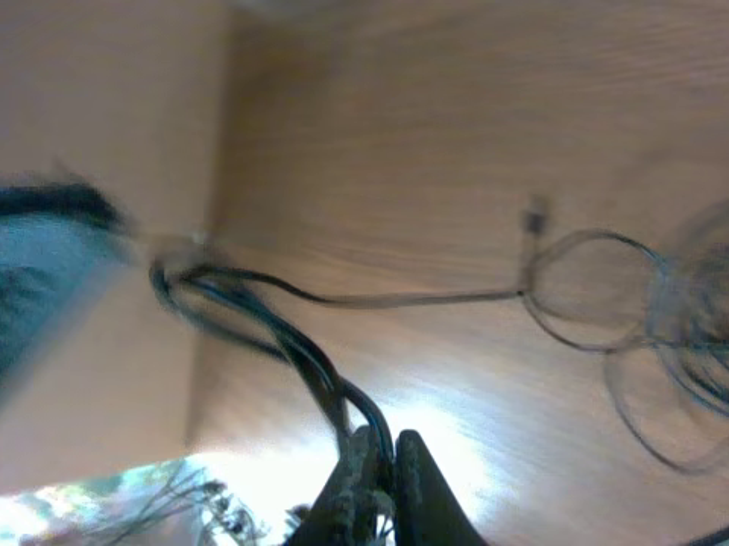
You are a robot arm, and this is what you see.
Input: Which is farther out, pixel <564, 290> or pixel <186, 25>?
Output: Pixel <186, 25>.
Input: Which is farther out, pixel <471, 100> or pixel <536, 480>?
Output: Pixel <471, 100>.
Input: How far does the camera sit from pixel <181, 166> in m?
Output: About 0.832 m.
Input: How far is pixel <87, 169> from me, looking through this camera in m?
Output: About 0.747 m.
